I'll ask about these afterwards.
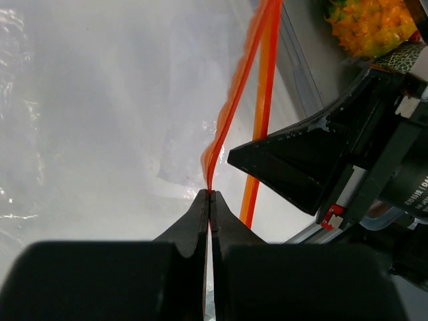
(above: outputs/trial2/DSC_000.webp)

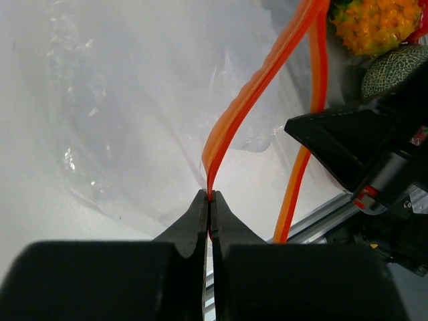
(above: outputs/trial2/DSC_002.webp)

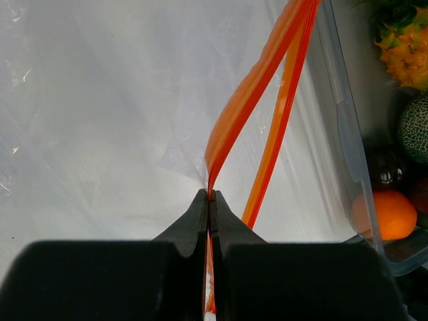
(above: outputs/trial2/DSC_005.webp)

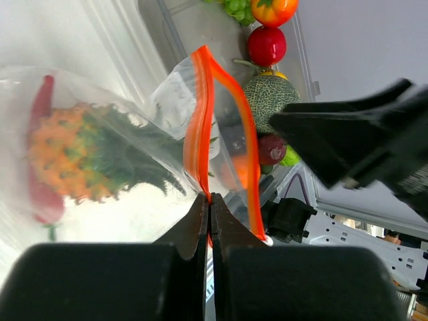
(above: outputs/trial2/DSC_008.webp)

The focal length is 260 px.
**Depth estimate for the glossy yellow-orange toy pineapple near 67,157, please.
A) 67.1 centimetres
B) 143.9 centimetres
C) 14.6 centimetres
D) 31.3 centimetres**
D)

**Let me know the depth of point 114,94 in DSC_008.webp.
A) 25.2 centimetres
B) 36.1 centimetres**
B)

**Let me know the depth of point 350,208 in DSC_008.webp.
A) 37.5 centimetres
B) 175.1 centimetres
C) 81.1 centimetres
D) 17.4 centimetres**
C)

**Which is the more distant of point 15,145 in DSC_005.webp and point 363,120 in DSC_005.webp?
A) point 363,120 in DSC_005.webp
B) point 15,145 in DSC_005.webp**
A)

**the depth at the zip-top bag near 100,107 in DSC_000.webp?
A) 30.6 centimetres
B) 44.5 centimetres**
A)

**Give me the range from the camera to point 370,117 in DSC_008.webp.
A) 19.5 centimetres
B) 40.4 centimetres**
A)

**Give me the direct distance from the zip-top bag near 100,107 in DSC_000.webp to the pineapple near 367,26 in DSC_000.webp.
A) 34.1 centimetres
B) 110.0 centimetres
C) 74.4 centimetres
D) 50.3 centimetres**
A)

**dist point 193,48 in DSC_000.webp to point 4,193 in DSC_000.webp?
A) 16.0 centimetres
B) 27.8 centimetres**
B)

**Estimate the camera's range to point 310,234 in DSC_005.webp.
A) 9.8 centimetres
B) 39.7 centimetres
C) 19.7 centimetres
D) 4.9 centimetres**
B)

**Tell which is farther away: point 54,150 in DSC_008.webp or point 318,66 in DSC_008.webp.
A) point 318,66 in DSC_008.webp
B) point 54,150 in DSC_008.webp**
A)

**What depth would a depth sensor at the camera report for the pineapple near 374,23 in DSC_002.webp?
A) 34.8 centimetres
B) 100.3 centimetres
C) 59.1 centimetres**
A)

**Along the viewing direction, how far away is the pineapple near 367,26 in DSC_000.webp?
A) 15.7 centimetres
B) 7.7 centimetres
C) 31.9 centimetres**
C)

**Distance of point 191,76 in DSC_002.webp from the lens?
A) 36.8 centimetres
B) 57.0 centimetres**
A)

